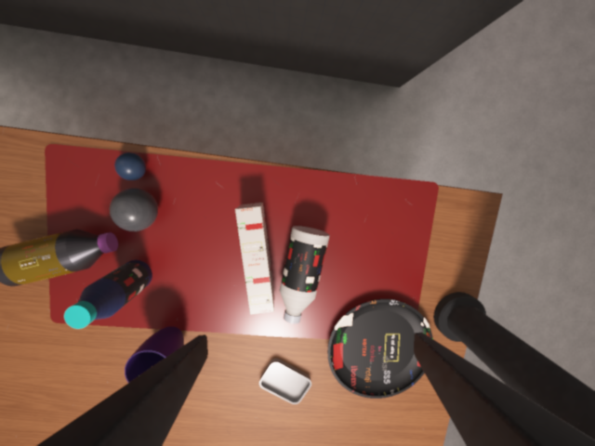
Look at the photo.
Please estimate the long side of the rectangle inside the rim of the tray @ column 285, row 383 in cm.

8.2

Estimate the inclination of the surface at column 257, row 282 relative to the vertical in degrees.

90

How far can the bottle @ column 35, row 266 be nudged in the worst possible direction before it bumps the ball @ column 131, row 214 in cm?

2.3

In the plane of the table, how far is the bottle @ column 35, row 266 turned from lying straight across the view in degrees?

13

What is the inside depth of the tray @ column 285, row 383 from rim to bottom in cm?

1.1

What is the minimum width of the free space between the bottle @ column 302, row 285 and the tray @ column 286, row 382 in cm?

9.7

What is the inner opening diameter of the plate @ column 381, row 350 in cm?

18.7

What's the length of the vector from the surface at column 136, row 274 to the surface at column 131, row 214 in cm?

10.0

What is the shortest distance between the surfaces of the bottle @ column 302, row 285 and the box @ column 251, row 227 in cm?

1.1

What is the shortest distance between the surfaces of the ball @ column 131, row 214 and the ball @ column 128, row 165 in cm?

1.3

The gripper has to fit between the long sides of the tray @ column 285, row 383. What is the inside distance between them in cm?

5.3

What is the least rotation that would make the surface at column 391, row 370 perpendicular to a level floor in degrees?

90

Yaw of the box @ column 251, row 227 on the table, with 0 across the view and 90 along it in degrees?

84

